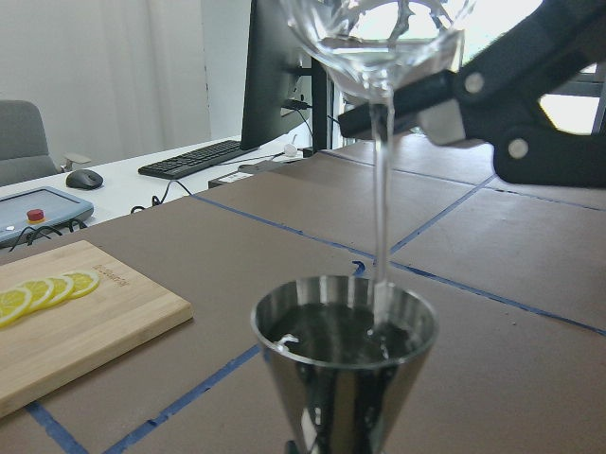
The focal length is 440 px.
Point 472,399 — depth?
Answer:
I'd say 358 millimeters.
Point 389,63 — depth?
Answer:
I'd say 108 millimeters.
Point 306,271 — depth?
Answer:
I'd say 551 millimeters.
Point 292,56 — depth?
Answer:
I'd say 1088 millimeters.
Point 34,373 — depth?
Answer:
I'd say 357 millimeters.
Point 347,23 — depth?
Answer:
I'd say 108 millimeters.
